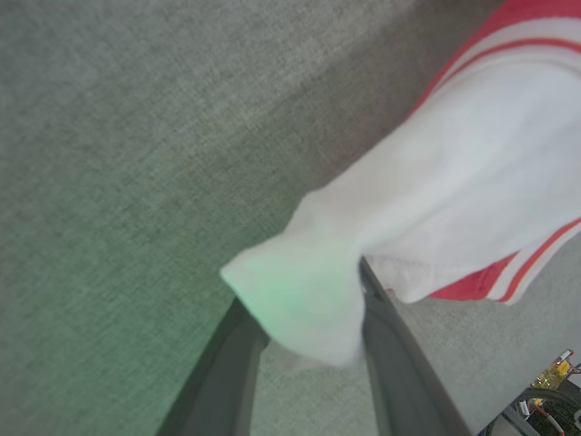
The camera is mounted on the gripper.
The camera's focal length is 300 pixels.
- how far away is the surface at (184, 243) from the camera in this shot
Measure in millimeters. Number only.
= 95
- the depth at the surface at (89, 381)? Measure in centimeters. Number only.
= 10.1
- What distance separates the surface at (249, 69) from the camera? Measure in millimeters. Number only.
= 85
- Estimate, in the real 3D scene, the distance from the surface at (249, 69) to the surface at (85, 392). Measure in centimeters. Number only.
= 11.7
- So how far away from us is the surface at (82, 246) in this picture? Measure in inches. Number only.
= 3.5
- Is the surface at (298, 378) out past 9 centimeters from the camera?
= yes
